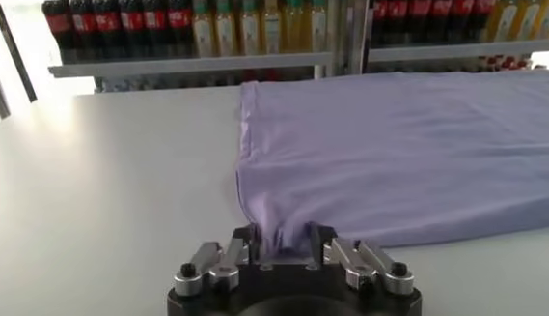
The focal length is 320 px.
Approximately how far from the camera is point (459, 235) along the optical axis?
24.6 cm

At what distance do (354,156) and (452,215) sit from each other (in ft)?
0.364

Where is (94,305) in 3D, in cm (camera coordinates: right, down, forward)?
(-11.2, 9.1, 19.2)

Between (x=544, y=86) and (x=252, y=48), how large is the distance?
29.48 inches

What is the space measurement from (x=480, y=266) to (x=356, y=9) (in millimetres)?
827

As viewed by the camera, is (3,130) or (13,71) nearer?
(3,130)

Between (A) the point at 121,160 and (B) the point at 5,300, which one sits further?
(A) the point at 121,160

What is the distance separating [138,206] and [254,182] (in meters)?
0.104

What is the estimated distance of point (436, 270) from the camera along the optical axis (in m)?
0.220

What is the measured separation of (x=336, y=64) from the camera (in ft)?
3.355

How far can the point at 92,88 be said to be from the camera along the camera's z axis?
1326 mm

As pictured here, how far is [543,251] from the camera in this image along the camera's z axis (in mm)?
235

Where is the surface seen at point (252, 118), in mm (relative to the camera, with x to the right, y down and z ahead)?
(-29, -52, 416)

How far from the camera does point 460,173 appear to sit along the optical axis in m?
0.311

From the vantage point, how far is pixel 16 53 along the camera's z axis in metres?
0.853

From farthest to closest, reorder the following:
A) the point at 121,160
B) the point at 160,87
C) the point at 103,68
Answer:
1. the point at 160,87
2. the point at 103,68
3. the point at 121,160

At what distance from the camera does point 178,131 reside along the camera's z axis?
1.288 feet

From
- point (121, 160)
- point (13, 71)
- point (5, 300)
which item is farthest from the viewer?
point (13, 71)

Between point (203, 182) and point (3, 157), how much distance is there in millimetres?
236

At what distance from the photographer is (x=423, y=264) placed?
0.739 ft

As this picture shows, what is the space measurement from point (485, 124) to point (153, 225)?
401 millimetres

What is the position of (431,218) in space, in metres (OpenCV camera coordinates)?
(0.126, 0.049, 0.256)

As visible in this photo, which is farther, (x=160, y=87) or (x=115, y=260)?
(x=160, y=87)
